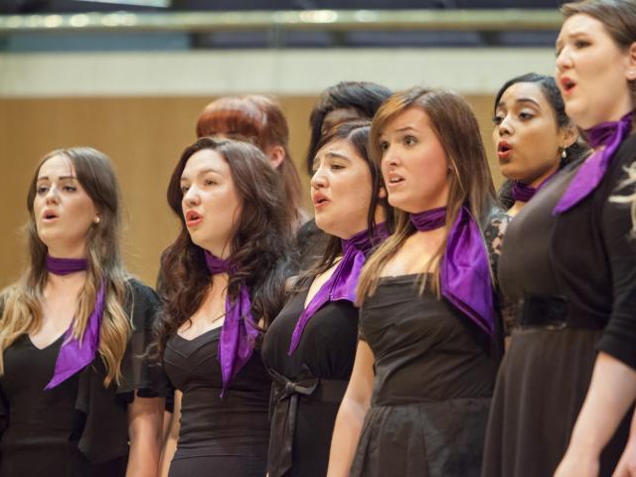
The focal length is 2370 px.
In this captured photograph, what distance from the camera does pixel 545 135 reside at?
6041mm

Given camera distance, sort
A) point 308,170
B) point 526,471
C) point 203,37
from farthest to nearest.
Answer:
point 203,37 → point 308,170 → point 526,471

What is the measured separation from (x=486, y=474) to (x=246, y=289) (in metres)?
2.34

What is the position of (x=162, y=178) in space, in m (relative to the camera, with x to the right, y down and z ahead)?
(-0.67, -0.26, 10.21)

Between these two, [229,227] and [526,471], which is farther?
[229,227]

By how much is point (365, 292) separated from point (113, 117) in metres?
5.27

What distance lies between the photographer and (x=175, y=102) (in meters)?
10.4

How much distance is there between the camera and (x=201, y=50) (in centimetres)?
1038

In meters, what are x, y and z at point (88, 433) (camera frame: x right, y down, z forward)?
(-0.67, 0.57, 6.99)

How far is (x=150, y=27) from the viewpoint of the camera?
10.4 meters

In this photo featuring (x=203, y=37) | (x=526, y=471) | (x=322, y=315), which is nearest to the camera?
(x=526, y=471)

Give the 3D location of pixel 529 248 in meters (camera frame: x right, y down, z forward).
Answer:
(0.40, 0.02, 4.51)

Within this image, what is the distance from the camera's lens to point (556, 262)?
4374 mm

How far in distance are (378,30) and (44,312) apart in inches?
120

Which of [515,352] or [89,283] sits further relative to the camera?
[89,283]

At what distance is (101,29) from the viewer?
34.5 feet

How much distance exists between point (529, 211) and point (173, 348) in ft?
7.56

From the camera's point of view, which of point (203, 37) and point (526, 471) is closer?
point (526, 471)

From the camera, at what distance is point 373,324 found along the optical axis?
5.18 m

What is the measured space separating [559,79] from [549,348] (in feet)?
1.83

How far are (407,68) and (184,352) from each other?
11.0 feet

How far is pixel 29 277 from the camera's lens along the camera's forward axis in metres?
7.58

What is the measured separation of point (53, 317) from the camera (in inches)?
289
